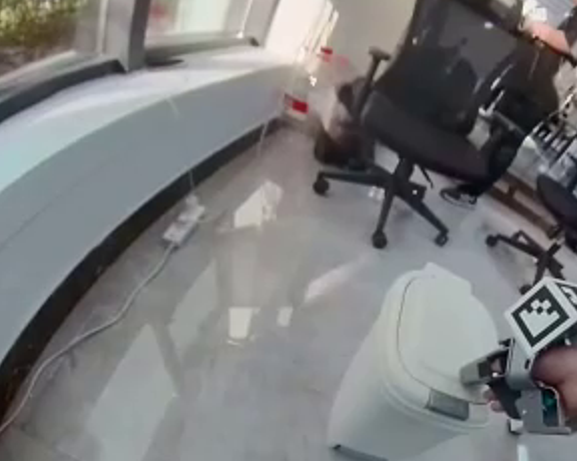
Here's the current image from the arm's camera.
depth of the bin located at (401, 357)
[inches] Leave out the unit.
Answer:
14
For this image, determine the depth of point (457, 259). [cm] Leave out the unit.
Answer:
126
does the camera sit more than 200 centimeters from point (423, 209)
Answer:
nope
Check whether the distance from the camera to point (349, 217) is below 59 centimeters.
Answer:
nope
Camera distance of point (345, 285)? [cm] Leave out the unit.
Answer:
98
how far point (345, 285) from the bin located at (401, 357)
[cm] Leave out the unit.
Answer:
62
